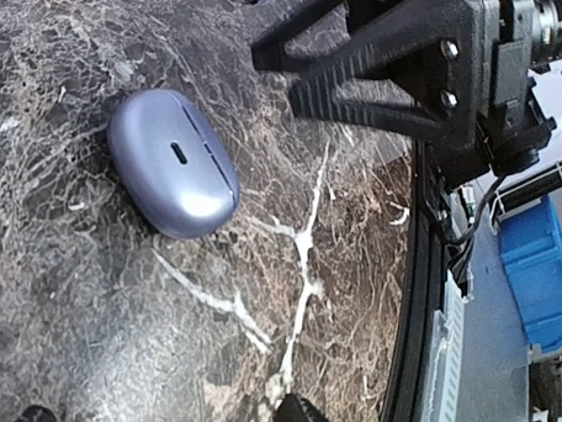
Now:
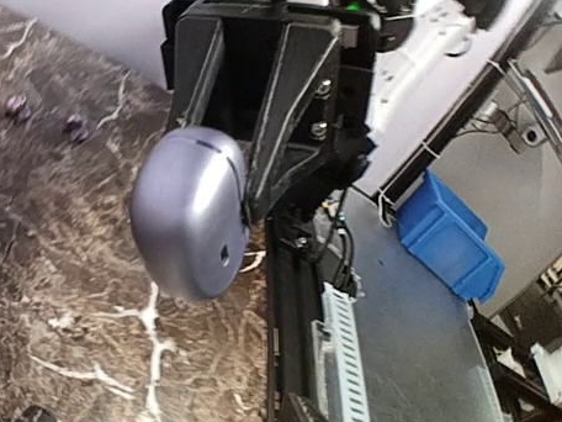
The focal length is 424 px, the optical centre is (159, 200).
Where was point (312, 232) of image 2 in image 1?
[449, 209]
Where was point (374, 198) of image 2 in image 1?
[489, 198]
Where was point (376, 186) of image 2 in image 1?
[496, 188]
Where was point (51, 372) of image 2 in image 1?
[179, 286]
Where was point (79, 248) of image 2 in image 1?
[241, 122]
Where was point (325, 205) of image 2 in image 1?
[465, 185]
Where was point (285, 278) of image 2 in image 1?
[421, 249]
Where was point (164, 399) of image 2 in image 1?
[299, 362]
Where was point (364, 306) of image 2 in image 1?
[471, 311]
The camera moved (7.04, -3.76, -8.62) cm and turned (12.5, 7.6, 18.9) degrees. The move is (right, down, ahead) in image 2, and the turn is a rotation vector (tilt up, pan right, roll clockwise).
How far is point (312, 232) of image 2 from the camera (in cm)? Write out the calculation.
Same point in image 1: (449, 209)
Lens distortion: too large to triangulate
Depth ≈ 51.1 cm
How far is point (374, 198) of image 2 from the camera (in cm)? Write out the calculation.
Same point in image 1: (489, 198)
Lens distortion: too large to triangulate
Depth ≈ 75.4 cm
